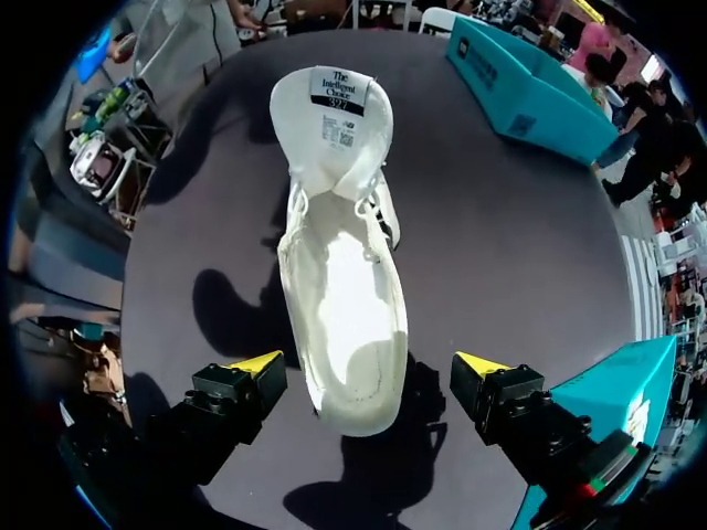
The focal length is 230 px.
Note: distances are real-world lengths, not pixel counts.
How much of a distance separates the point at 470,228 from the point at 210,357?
0.344 m

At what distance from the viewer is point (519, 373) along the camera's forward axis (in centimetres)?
6.9

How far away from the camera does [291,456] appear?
18.6cm

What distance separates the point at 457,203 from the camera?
0.269m

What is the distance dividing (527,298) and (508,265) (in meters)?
0.050

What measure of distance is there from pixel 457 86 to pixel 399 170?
30.8 cm

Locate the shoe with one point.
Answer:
[343,298]

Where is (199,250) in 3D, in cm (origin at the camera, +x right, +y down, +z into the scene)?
(-21.8, -2.8, 24.0)

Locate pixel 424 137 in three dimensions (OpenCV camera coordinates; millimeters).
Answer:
(82, -198, 296)

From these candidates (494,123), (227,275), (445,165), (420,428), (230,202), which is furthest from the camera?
(494,123)

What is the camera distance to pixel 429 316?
23.4 cm

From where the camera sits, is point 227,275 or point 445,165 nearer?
point 227,275

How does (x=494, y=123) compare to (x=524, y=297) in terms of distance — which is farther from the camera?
(x=494, y=123)

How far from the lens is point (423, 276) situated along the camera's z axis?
0.244 m

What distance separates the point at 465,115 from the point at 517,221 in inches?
8.55

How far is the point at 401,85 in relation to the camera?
13.17 inches

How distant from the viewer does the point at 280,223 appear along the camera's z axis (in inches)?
9.92

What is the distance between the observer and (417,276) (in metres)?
0.243
